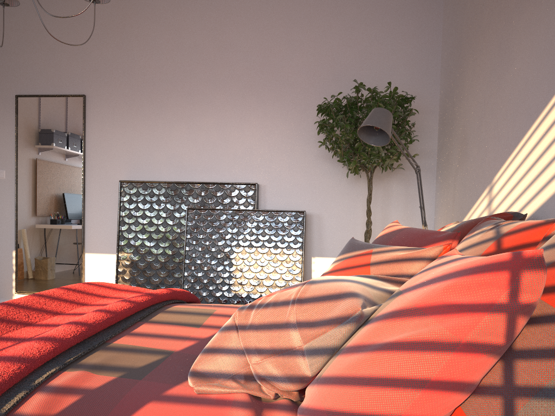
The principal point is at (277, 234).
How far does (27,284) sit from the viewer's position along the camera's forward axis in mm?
4515

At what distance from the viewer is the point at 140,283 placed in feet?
13.9

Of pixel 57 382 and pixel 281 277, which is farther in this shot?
pixel 281 277

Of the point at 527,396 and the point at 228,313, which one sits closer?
the point at 527,396

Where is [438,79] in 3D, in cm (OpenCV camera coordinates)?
(133, -128, 396)

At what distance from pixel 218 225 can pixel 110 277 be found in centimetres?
119

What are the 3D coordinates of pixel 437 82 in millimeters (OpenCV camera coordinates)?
(1319, -1255, 3965)

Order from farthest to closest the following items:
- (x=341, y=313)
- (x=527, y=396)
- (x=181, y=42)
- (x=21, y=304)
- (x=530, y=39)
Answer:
(x=181, y=42) → (x=530, y=39) → (x=21, y=304) → (x=341, y=313) → (x=527, y=396)

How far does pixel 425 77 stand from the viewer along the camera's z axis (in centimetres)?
398

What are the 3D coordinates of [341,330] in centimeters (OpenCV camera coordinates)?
(14, 22, 108)

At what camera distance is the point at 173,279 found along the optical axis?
420 cm

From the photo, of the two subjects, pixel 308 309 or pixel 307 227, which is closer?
pixel 308 309

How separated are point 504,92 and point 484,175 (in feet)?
1.54

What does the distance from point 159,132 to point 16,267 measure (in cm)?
187

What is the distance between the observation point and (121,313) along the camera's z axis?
179 centimetres

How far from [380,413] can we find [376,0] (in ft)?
12.9

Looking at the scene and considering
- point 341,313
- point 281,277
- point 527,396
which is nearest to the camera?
point 527,396

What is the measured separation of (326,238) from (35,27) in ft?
10.8

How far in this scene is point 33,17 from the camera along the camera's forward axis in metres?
4.41

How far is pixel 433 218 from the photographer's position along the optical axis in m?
4.02

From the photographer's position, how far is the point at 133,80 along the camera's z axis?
4306 mm

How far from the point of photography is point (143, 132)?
14.2 ft

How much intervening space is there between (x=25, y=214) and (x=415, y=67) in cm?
374
